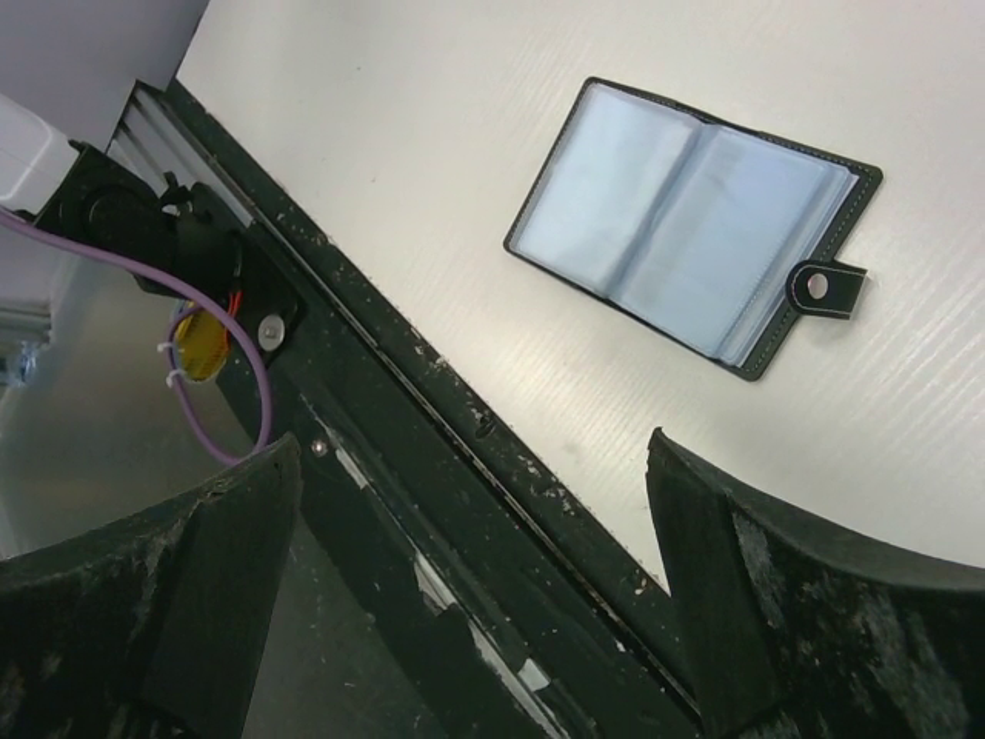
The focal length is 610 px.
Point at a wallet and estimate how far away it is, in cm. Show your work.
Position in the image: (702, 224)
Endpoints: (652, 327), (752, 131)
Size in pixels = √((752 − 652)² + (327 − 131)²) = 220 px
Actual size ≈ 10.0 cm
Distance from the camera = focal length × actual size / size in pixels = 610 × 10.0 / 220 = 27.7 cm
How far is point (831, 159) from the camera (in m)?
0.263
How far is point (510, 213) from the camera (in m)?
0.355
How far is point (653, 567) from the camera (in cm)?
29.1
